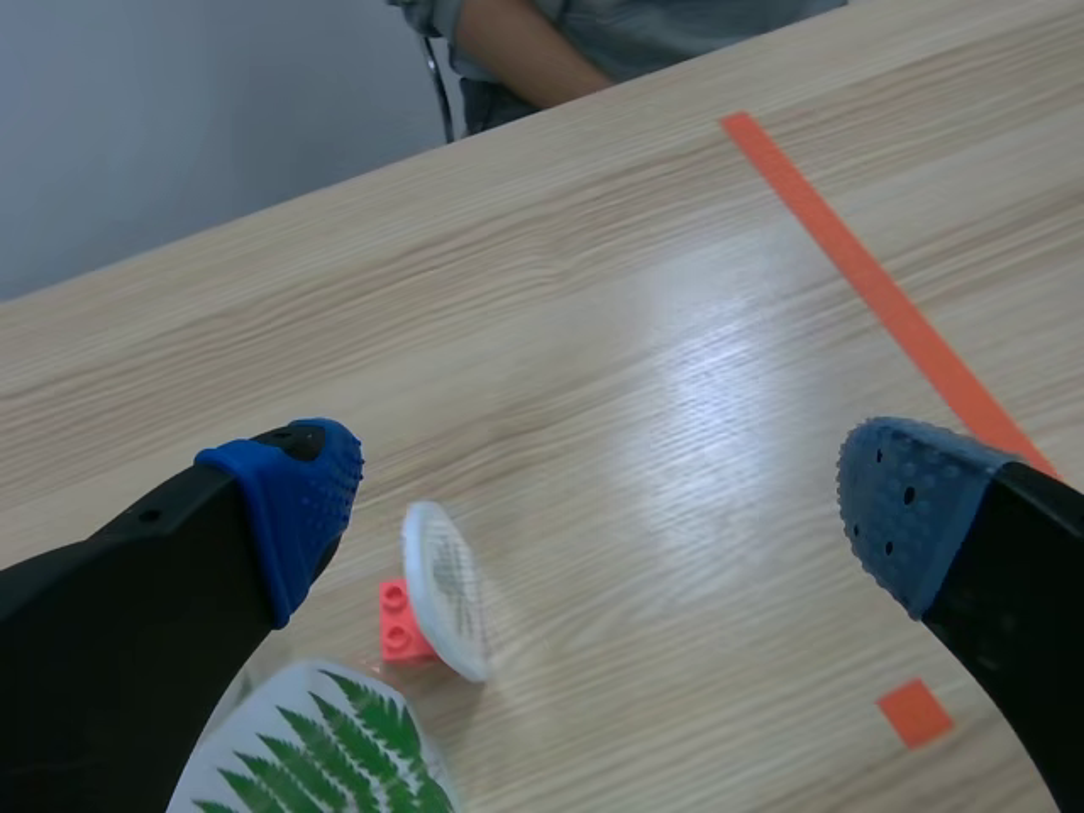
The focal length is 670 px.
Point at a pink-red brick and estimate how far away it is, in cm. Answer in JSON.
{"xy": [397, 620], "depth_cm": 26.9}
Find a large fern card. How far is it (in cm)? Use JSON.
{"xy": [322, 749], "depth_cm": 24.6}
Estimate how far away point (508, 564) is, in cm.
29.2
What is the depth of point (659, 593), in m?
0.279
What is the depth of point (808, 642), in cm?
26.3
